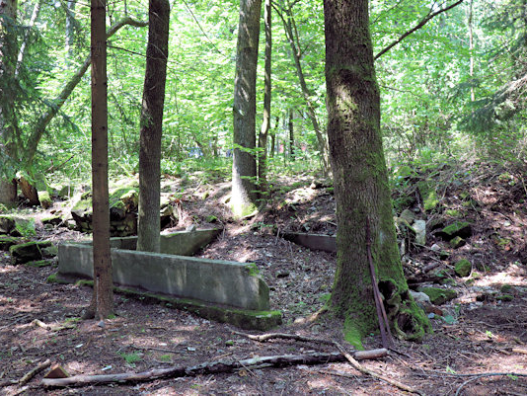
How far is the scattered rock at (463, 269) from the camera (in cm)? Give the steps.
Edges: (462, 258), (462, 277)
Physical size ≈ 30.3 cm
Apparent size = 277 − 258 = 19 px
Focal length ≈ 430 px
Distance = focal length × physical size / apparent size = 430 × 30.3 / 19 = 685.7 cm
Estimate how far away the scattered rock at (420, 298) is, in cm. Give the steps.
Edges: (411, 289), (427, 308)
Physical size ≈ 31.8 cm
Apparent size = √((427 − 411)² + (308 − 289)²) = 25 px
Distance = focal length × physical size / apparent size = 430 × 31.8 / 25 = 547.0 cm
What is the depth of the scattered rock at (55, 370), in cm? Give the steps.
Edges: (44, 375), (69, 374)
Physical size ≈ 20.6 cm
Apparent size = √((69 − 44)² + (375 − 374)²) = 25 px
Distance = focal length × physical size / apparent size = 430 × 20.6 / 25 = 354.3 cm
